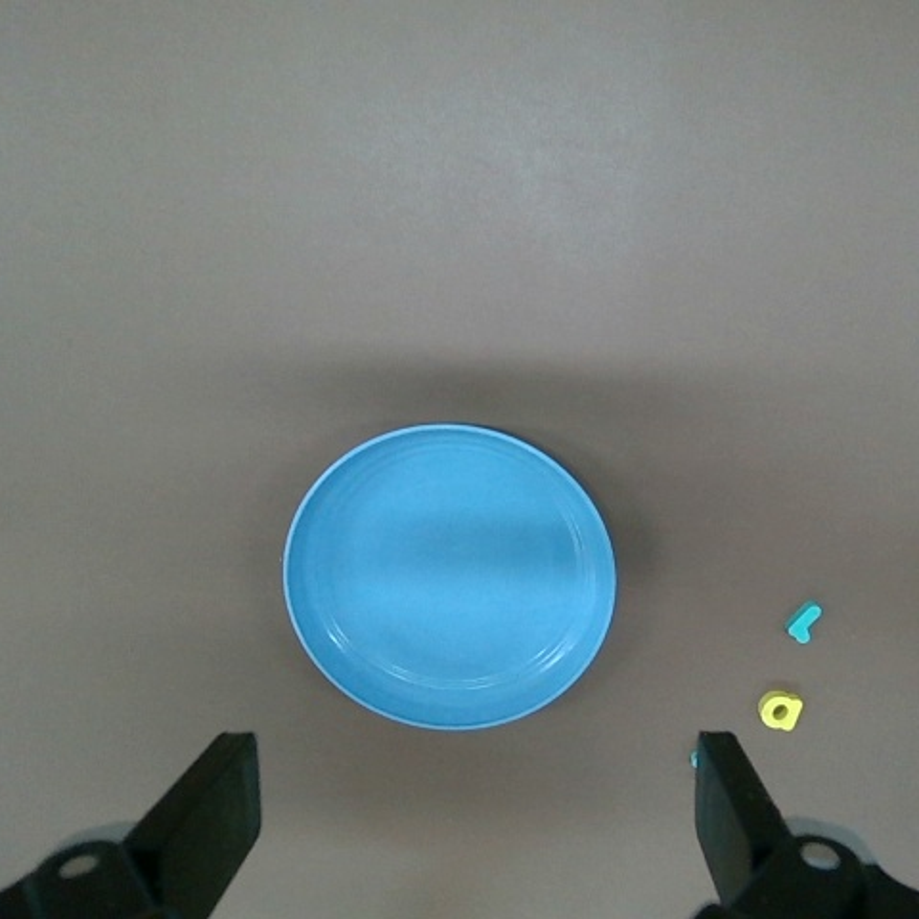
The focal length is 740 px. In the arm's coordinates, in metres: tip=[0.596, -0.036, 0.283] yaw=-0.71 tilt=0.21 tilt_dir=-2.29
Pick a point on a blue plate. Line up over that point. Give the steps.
Blue plate: at (450, 560)
Going straight down, the gripper lands at: (508, 439)
Offset right in the picture ≈ -0.038 m
Offset up in the picture ≈ -0.083 m
Picture right, in the arm's axes = (cos(yaw), sin(yaw)) = (cos(-0.71), sin(-0.71)) = (0.758, -0.652)
Picture up, in the arm's axes = (-sin(yaw), cos(yaw)) = (0.652, 0.758)
Move = offset right × picture right + offset up × picture up = -0.038 × (0.758, -0.652) + (-0.083) × (0.652, 0.758) = (-0.083, -0.038) m
New position = tip + move = (0.596, -0.036) + (-0.083, -0.038) = (0.513, -0.074) m
Distance to move = √((-0.083)² + (-0.038)²) = 0.091 m
Already lined up (within 0.02 m)? 0.091 ≥ 0.02, so no
